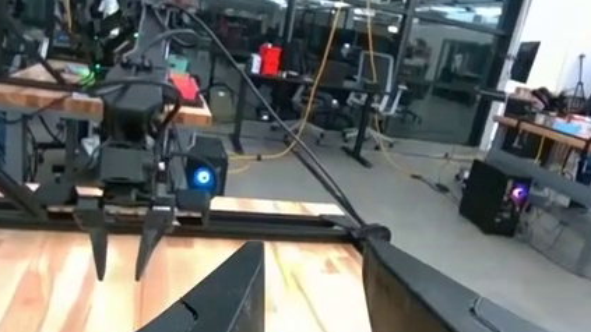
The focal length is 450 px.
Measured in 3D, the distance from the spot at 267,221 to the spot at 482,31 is 5.34 metres.
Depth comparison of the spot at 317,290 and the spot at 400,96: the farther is the spot at 400,96.
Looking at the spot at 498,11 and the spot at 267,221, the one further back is the spot at 498,11.
